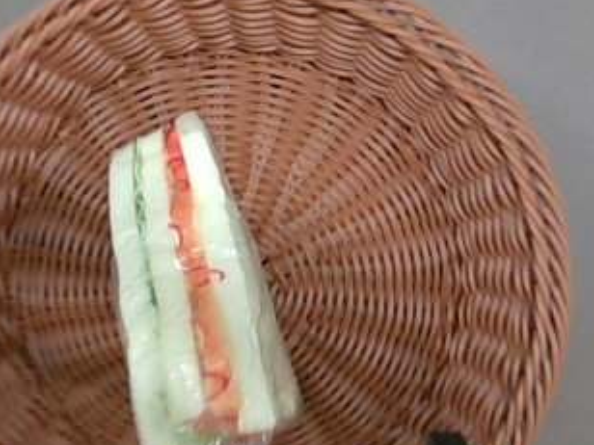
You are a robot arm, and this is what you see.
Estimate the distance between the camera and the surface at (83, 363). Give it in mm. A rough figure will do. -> 364 millimeters
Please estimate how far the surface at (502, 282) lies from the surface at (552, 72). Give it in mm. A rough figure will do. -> 109 millimeters
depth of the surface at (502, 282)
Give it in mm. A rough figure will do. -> 340 millimeters
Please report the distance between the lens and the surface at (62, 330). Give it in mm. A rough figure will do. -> 363 millimeters
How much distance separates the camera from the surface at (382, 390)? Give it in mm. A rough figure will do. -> 370 millimeters
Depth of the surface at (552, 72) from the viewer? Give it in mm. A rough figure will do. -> 368 millimeters
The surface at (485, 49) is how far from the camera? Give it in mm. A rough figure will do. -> 365 millimeters
